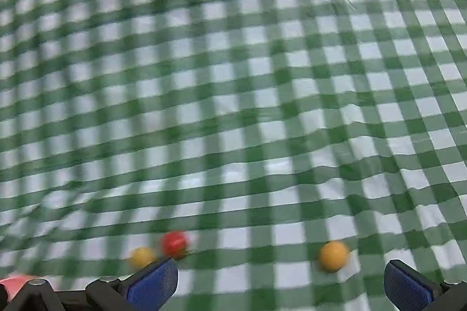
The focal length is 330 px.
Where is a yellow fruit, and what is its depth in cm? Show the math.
Position in the image: (334, 255)
Endpoints: (322, 267), (344, 245)
Size in pixels = √((344 - 322)² + (267 - 245)²) = 31 px
Real size ≈ 3.1 cm
Distance = focal length × real size / size in pixels = 330 × 3.1 / 31 = 33.0 cm
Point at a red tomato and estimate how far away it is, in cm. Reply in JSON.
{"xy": [174, 243], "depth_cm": 33.4}
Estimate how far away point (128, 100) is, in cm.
47.5
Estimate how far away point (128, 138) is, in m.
0.478
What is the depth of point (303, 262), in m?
0.321
